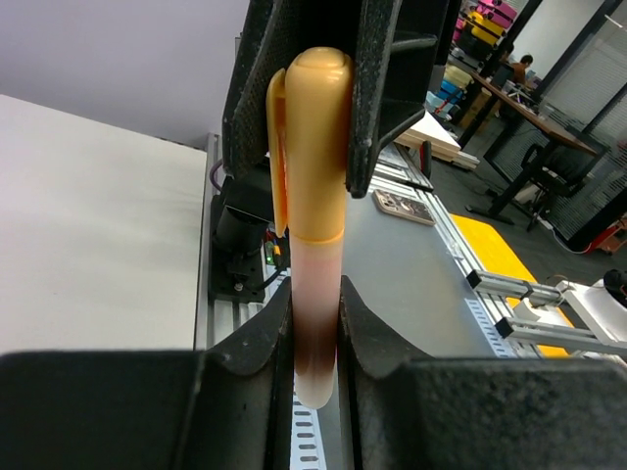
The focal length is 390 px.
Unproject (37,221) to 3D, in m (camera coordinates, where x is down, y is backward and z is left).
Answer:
(-0.017, -0.432, 0.320)

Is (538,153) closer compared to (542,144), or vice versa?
(538,153)

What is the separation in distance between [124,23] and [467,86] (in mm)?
4291

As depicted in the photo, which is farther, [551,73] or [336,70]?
[551,73]

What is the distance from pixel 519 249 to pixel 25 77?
11.123ft

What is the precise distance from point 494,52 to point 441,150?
3.902 meters

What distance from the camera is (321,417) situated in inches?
15.93

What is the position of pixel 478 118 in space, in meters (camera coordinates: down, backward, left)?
(-1.253, -4.061, -1.697)

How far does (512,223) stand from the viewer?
3593 mm

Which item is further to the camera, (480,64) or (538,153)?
(480,64)

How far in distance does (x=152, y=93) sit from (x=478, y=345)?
69.6 cm

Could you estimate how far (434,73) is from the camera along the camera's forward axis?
139 mm

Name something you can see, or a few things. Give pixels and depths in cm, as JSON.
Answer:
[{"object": "peach pen", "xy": [315, 294], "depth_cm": 10.4}, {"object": "orange cap", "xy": [313, 147], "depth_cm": 7.7}]

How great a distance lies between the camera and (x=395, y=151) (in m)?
1.102

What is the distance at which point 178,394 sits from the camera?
3.4 cm

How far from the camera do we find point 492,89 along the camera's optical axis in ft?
11.079

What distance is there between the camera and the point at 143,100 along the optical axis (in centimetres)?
67.3

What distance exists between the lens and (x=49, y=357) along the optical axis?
3.4 cm
